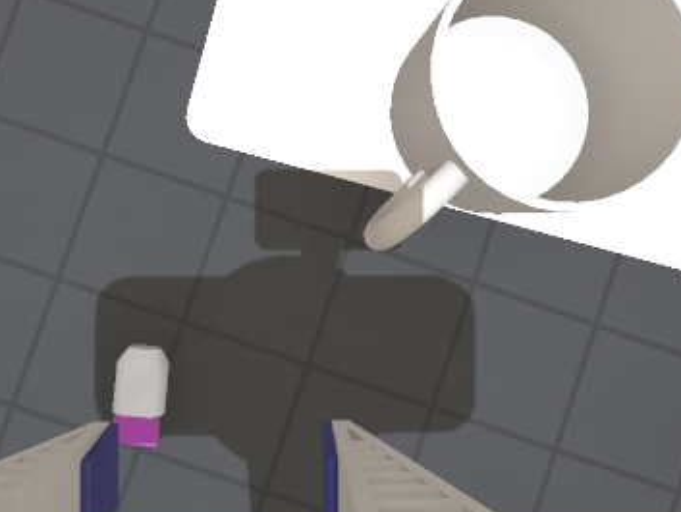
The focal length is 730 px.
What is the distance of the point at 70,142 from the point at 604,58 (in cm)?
21.8

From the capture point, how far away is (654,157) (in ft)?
0.781

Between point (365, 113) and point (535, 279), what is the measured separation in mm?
100

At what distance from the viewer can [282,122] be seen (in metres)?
0.302

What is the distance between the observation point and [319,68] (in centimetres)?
30.2

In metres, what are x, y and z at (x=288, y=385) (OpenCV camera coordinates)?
(-0.022, 0.053, 0.309)

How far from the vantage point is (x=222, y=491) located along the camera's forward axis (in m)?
0.309

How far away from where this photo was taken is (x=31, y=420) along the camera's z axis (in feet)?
0.986

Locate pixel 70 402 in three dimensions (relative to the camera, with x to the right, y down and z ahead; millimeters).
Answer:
(-112, 60, 302)

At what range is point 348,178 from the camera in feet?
1.004

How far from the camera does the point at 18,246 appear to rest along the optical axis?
29.6 cm

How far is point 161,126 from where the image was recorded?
0.980 ft
